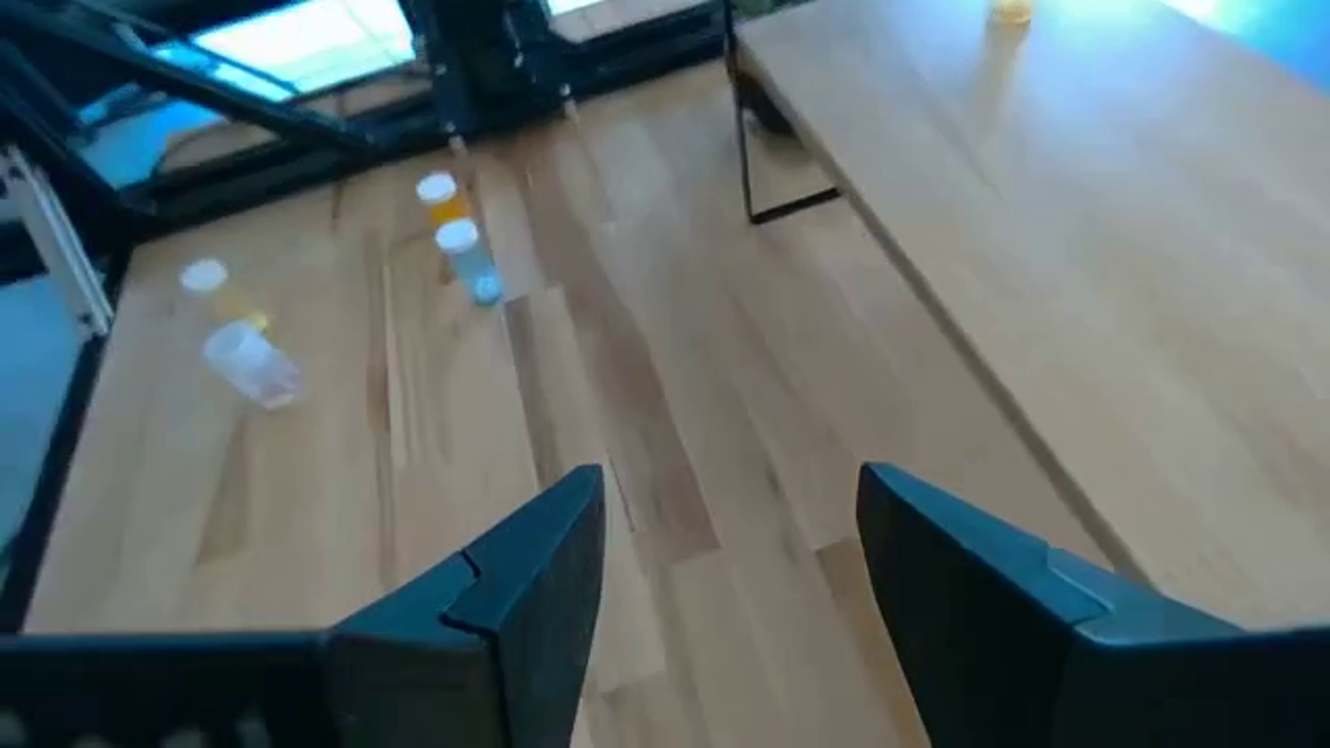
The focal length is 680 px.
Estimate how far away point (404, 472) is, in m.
0.417
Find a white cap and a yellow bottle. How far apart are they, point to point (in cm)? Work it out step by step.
White cap: pixel (460, 235), depth ≈ 44.5 cm
Yellow bottle: pixel (204, 279), depth ≈ 46.4 cm
Difference across the image ≈ 18.7 cm
Depth difference = 46.4 - 44.5 = 1.9 cm
Total distance = sqrt(difference across the image^2 + depth difference^2) = sqrt(18.7^2 + 1.9^2) = 18.8 cm
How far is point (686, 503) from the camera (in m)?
0.377
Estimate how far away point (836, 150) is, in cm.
30.8
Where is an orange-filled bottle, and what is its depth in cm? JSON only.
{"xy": [441, 194], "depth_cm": 47.8}
